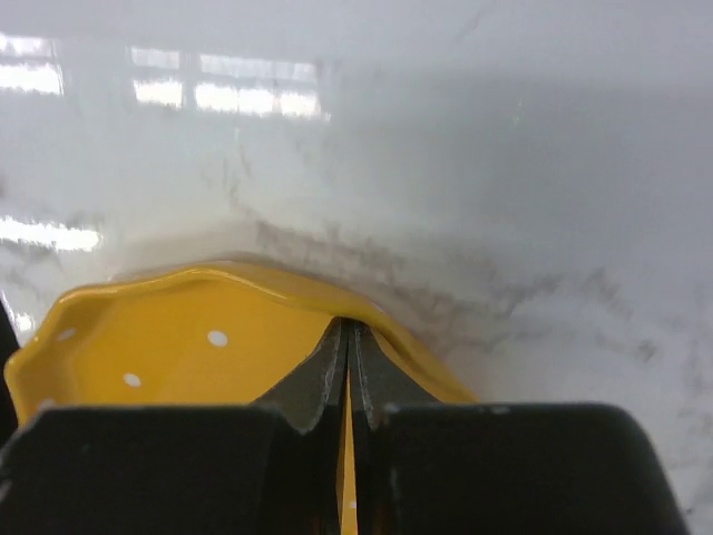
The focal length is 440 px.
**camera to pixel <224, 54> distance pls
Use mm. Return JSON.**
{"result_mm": 118}

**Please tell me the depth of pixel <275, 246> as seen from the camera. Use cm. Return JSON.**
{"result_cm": 14.8}

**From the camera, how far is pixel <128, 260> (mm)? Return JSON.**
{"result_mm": 158}

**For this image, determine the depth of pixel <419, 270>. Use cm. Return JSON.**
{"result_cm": 14.7}

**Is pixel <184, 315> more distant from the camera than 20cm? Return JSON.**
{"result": false}

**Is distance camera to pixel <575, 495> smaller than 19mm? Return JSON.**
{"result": false}

